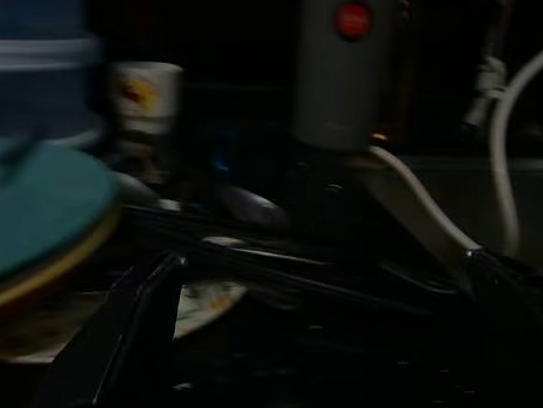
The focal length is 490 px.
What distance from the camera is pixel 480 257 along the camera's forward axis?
10.2 centimetres

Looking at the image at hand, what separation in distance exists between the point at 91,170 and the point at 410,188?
0.440 m

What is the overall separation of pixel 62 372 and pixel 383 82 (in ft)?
1.903

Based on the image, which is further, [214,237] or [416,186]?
[416,186]

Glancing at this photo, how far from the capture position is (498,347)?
9.2 centimetres

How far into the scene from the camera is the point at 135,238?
1.021 feet

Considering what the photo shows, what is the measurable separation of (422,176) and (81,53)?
1.447ft

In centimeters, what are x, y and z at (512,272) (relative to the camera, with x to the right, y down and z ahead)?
(4.6, 1.3, 9.3)

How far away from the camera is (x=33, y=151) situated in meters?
0.344

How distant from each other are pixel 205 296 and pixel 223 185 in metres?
0.159

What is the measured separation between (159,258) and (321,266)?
22.7 centimetres

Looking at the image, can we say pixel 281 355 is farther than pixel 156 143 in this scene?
No

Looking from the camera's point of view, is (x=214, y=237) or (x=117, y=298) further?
(x=214, y=237)

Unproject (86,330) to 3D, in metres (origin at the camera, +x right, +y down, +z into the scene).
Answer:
(-0.030, 0.020, 0.082)

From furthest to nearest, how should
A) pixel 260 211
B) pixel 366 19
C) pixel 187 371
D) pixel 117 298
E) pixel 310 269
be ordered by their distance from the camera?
pixel 366 19
pixel 260 211
pixel 310 269
pixel 187 371
pixel 117 298

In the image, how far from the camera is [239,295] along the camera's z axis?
0.282m

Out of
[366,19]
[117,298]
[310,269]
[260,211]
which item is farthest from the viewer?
[366,19]

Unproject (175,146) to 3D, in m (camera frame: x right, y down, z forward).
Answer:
(-0.113, -0.070, 0.586)

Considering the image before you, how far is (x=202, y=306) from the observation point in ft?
0.893

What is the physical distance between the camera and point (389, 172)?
0.638 metres

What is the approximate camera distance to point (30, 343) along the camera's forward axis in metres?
0.233

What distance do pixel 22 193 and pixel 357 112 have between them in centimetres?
40.6

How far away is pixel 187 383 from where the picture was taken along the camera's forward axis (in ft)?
0.745
